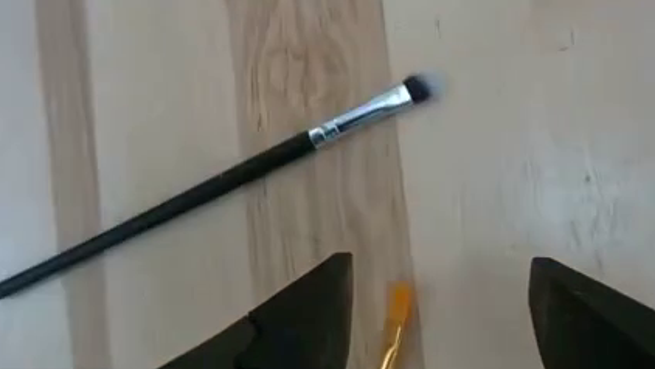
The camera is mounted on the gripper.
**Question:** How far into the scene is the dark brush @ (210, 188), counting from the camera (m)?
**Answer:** 0.148

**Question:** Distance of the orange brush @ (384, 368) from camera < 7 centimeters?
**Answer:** no

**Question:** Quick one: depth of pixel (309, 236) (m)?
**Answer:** 0.143

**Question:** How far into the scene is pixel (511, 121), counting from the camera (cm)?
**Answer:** 13.5

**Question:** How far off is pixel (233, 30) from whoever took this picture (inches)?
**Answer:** 6.0

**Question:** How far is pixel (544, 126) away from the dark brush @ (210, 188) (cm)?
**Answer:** 9.5

